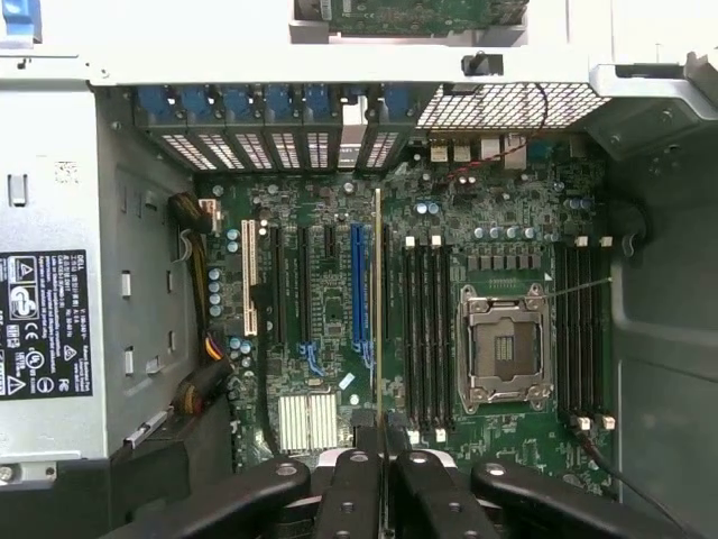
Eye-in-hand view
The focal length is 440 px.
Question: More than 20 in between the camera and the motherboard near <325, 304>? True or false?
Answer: False

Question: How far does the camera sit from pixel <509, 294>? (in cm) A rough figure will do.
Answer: 35 cm

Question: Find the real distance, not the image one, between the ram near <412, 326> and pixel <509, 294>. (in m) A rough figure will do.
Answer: 0.08 m

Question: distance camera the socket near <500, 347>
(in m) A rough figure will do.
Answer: 0.35 m

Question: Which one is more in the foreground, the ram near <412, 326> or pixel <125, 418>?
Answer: Pixel <125, 418>

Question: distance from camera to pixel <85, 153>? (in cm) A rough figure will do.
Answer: 19 cm

